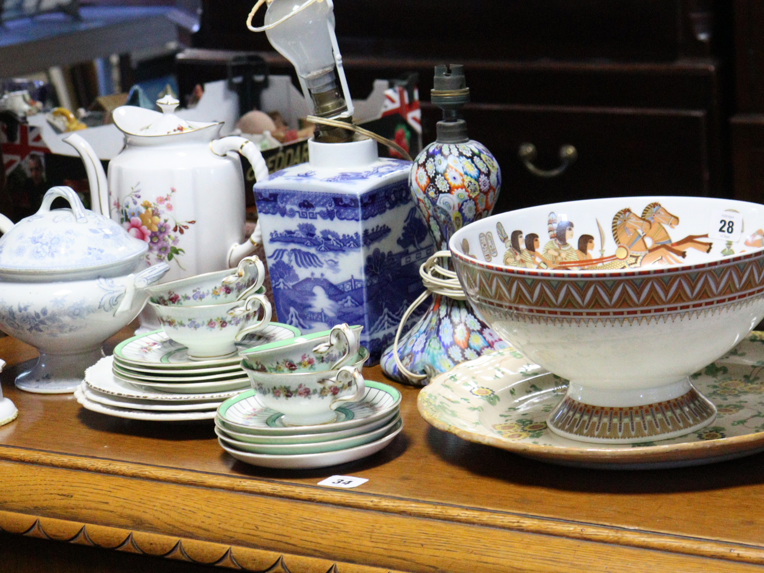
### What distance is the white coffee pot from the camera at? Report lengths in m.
2.26 meters

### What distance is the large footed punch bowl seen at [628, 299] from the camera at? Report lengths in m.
1.76 meters

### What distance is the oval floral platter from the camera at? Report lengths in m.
2.02 meters

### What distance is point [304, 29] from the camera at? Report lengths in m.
2.18 meters

